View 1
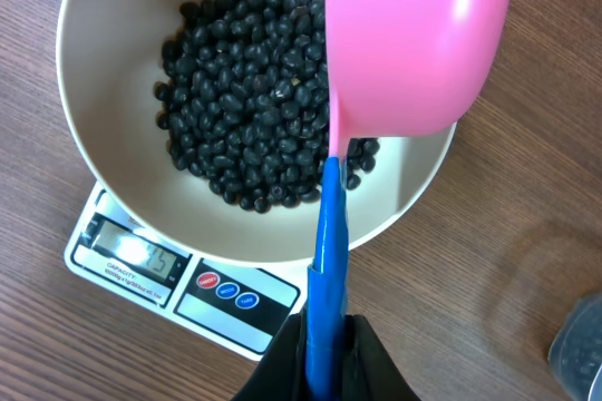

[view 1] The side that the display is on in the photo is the left.
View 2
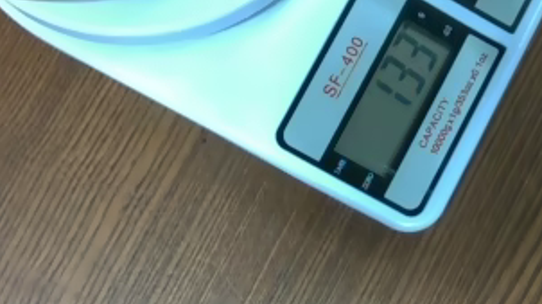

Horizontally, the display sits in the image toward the right.
